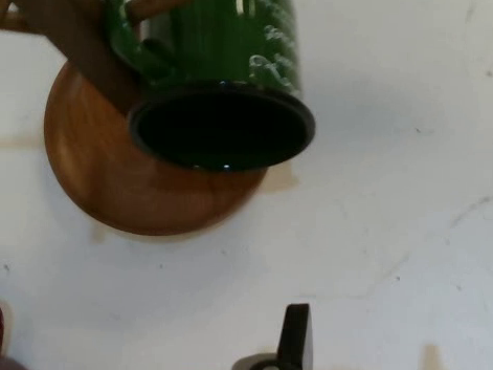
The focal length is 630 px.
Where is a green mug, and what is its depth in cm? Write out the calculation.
Location: (215, 60)
Edge pixels: (140, 77), (297, 48)
Size in the image = sqrt((297 - 140)^2 + (77 - 48)^2) = 160 px
True size: about 8.0 cm
Depth = focal length * true size / size in the image = 630 * 8.0 / 160 = 31.5 cm
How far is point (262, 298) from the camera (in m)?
0.394
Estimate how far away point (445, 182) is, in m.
0.407
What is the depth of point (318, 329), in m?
0.387
